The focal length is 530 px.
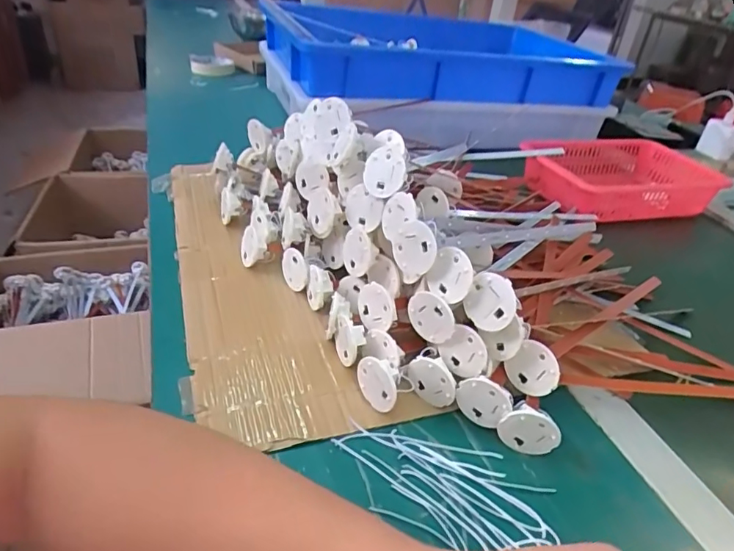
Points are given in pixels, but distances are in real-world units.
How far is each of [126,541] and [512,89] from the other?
30.25 inches

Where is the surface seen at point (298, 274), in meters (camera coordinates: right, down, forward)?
(-0.060, -0.001, 0.461)

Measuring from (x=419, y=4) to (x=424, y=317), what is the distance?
1.11 metres

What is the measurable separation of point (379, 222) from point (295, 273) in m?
0.10

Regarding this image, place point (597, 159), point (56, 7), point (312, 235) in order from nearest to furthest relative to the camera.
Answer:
point (312, 235)
point (597, 159)
point (56, 7)

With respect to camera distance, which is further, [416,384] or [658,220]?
[658,220]

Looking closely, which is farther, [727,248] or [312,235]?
[727,248]

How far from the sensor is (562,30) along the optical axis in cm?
108.5

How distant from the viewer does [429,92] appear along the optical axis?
0.76 meters

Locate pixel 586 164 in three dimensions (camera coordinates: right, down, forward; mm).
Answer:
(331, -167, 790)

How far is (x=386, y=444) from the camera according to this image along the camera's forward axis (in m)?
0.34

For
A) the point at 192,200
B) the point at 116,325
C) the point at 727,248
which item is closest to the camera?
the point at 192,200

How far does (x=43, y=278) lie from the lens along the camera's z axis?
110.3 cm

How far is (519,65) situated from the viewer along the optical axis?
76.9cm

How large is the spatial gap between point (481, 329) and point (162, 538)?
0.730 feet

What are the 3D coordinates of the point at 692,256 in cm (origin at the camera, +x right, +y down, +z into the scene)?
(42.5, -2.4, 67.9)

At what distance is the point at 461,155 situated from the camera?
0.66 meters

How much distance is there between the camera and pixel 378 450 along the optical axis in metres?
0.34

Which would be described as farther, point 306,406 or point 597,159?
point 597,159

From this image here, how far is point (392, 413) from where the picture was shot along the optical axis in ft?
1.19

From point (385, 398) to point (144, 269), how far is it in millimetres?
973

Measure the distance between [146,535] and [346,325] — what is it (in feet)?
0.63

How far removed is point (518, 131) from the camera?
821 millimetres
